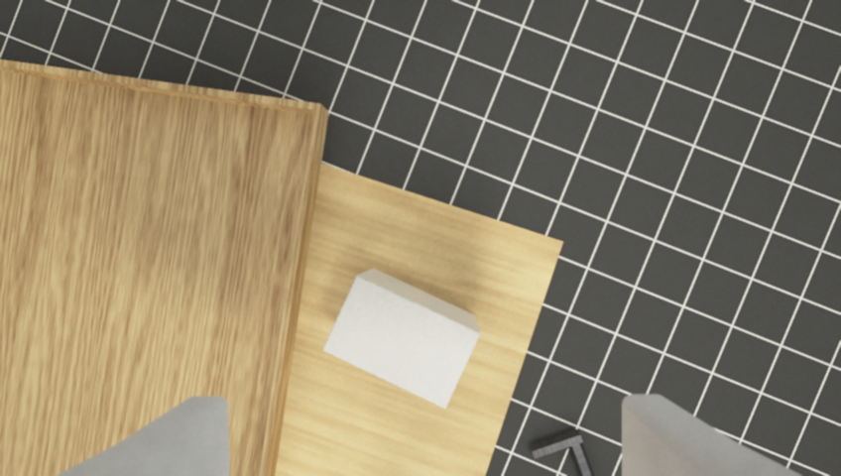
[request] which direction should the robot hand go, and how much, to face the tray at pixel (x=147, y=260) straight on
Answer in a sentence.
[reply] Move 12.9 cm to the left and 3.3 cm up to align with the tray.
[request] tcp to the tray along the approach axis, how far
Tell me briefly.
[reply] 12.7 cm in the pointing direction.
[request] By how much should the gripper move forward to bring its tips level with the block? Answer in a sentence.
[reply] That'd be 7.9 cm.
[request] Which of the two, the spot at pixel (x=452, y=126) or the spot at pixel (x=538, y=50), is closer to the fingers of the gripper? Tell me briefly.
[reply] the spot at pixel (x=452, y=126)
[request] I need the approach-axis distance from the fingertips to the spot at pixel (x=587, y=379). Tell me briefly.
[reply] 12.0 cm along the approach axis.
